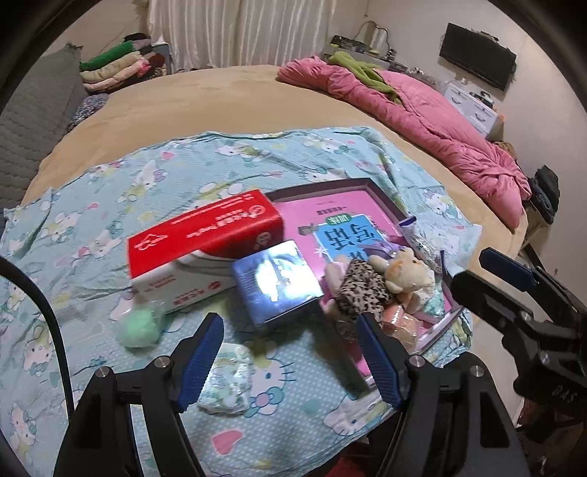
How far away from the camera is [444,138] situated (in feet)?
1.905

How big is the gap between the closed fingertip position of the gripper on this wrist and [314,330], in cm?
14.9

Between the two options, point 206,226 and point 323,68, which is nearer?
point 206,226

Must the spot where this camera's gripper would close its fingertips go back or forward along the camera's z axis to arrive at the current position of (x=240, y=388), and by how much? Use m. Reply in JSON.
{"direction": "forward", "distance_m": 0.065}

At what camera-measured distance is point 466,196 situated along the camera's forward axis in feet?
1.693

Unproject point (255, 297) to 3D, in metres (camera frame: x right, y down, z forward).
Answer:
(-0.034, 0.039, 0.210)

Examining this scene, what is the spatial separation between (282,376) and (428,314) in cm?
20.8

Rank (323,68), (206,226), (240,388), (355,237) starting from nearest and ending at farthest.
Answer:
(240,388) → (206,226) → (355,237) → (323,68)

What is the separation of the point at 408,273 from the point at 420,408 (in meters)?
0.200

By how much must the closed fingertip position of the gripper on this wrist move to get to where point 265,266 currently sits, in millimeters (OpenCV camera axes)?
(-26, -25, 98)

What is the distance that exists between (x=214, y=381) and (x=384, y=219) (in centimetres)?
36.9

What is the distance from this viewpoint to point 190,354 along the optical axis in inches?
3.11

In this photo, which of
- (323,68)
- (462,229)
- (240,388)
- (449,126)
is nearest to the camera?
(240,388)

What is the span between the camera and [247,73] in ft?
3.303

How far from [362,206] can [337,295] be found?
243 millimetres

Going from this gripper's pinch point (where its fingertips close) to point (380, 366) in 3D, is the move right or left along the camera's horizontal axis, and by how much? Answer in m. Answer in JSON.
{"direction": "right", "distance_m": 0.038}

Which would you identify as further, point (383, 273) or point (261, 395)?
point (383, 273)

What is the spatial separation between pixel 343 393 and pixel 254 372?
0.341 feet

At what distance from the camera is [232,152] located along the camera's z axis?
454 millimetres

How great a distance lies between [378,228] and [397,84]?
969mm

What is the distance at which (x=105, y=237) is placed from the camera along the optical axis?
0.282m

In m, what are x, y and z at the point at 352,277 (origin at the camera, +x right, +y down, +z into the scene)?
(0.065, 0.022, 0.236)

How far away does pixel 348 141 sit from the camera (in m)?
0.559

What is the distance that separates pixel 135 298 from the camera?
0.810ft

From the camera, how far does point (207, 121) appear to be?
0.535m

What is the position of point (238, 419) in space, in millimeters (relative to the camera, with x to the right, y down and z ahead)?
(-55, 171, 187)

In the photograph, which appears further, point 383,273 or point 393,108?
point 393,108
